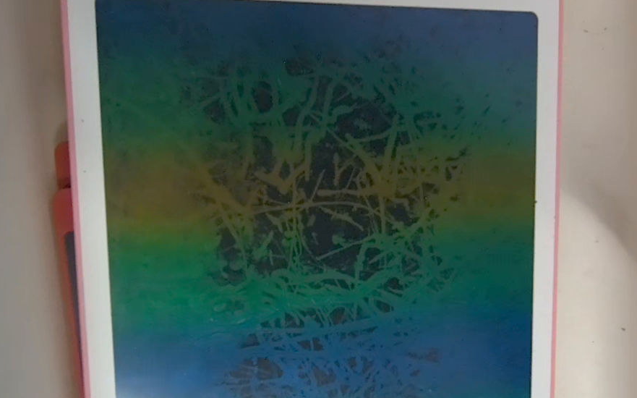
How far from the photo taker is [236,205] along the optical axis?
0.180m

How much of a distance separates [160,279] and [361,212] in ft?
0.254

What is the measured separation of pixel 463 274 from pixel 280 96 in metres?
0.095

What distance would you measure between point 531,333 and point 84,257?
176mm

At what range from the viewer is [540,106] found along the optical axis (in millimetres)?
192

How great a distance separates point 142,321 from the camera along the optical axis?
0.583 ft

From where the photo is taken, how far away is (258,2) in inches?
7.04

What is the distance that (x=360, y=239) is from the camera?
0.608 ft

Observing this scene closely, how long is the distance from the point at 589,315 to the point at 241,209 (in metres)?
0.171

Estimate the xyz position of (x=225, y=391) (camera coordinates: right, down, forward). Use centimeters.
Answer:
(-3.5, 6.9, 18.1)

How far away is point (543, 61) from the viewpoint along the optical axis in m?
0.192

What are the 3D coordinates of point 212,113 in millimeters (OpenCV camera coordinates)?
(-37, -28, 178)

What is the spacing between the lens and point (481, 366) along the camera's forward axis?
0.631 ft

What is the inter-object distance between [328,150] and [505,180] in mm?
72

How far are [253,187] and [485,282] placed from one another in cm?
9.8

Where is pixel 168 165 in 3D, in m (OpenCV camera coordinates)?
(-0.052, -0.010, 0.177)

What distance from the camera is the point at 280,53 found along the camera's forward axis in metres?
0.180

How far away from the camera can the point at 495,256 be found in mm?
192
